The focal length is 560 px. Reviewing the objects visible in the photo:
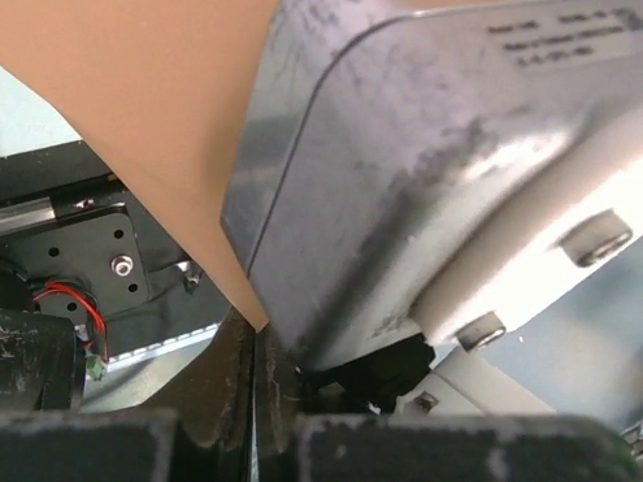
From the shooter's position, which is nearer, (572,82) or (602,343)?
(572,82)

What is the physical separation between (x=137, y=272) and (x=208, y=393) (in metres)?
0.298

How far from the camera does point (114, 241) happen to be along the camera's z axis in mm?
345

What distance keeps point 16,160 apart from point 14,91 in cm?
4.2

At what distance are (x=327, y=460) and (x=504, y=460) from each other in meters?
0.010

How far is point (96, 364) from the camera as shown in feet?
1.195

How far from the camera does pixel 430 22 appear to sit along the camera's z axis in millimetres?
63

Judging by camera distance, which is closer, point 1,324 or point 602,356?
point 1,324

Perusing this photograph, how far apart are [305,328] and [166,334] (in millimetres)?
332

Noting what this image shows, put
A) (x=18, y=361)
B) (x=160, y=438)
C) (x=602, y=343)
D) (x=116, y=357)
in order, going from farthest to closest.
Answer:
(x=602, y=343) → (x=116, y=357) → (x=18, y=361) → (x=160, y=438)

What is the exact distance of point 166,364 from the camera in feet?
1.323

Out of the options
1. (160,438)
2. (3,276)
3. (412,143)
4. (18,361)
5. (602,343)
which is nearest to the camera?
(160,438)

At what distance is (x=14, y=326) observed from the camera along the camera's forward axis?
223mm

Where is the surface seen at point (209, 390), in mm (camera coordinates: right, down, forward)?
(-17, 23, 83)

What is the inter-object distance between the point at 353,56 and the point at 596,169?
29 mm

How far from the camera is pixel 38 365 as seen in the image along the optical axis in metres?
0.220

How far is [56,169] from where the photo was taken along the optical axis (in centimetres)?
32.3

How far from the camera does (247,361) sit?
0.324ft

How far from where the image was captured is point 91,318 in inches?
13.96

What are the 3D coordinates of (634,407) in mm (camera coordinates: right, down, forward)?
(416, 223, 791)

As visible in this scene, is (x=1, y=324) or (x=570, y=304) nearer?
(x=1, y=324)

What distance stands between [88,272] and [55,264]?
22mm

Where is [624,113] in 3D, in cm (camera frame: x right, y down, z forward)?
(3.3, -1.4, 6.5)
